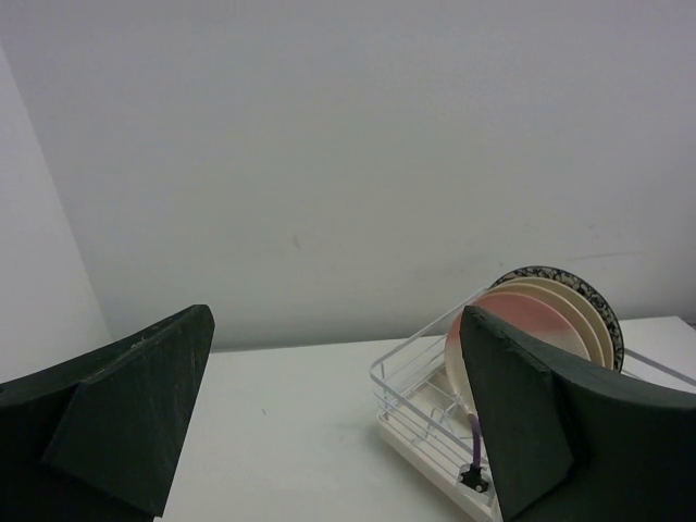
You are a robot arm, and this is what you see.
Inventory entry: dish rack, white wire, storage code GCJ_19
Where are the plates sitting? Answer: They are standing upright in the white wire dish rack.
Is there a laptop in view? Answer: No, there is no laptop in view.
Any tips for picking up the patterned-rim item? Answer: Grip it gently by the rim and lift it straight up so it doesn't knock its neighbours.
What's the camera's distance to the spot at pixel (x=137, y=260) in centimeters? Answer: Around 75.2 cm.
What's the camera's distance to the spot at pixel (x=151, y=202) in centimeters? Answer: Around 70.4 cm.
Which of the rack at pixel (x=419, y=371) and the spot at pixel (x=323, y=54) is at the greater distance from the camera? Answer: The rack at pixel (x=419, y=371).
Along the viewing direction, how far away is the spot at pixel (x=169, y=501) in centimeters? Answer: Around 55.0 cm.
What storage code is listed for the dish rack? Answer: The storage code listed is GCJ_19.
